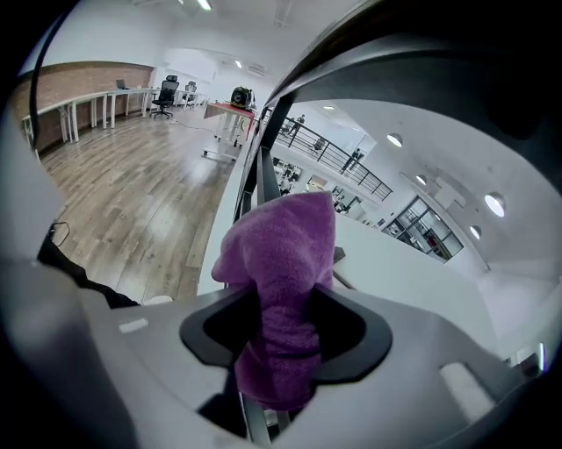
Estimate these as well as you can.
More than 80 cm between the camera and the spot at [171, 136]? yes
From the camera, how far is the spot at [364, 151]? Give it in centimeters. 492.9 cm
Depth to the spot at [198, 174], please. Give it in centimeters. 139.1 cm
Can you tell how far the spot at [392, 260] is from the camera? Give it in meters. 1.099 m
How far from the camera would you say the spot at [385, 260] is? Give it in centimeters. 116.3 cm
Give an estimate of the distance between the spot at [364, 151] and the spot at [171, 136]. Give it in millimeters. 6703 mm
